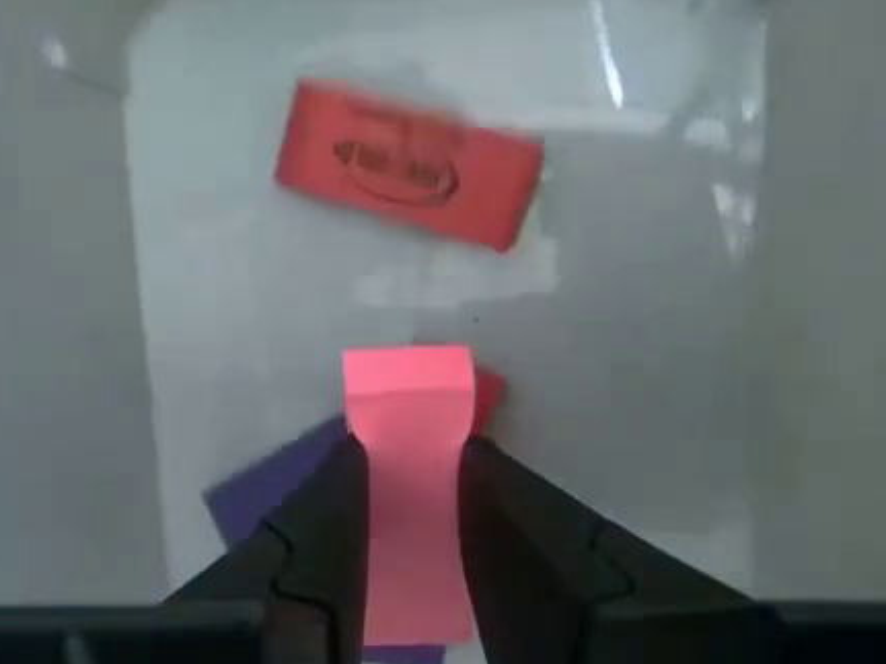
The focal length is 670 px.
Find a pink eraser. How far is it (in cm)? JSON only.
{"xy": [410, 473], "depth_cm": 10.1}
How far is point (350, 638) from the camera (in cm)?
7.4
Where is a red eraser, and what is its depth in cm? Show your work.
Location: (408, 167)
Edge pixels: (287, 131), (529, 199)
Apparent size = √((529 − 287)² + (199 − 131)²) = 251 px
Actual size ≈ 4.8 cm
Distance = focal length × actual size ÷ apparent size = 670 × 4.8 ÷ 251 = 12.8 cm
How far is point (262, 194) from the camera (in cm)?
13.6
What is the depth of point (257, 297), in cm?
13.9
